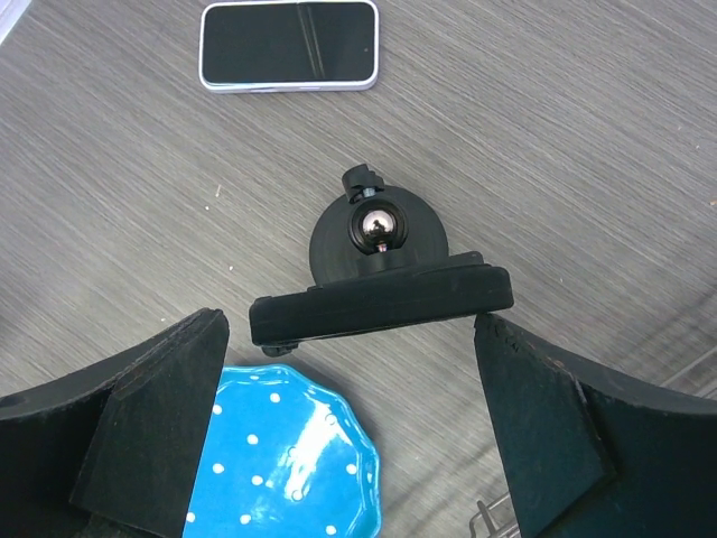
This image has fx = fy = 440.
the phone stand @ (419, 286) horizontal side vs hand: right
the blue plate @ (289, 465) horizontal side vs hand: left
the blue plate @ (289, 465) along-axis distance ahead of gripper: 0.023 metres
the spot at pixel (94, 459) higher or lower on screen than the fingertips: lower
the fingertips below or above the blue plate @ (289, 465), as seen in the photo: above
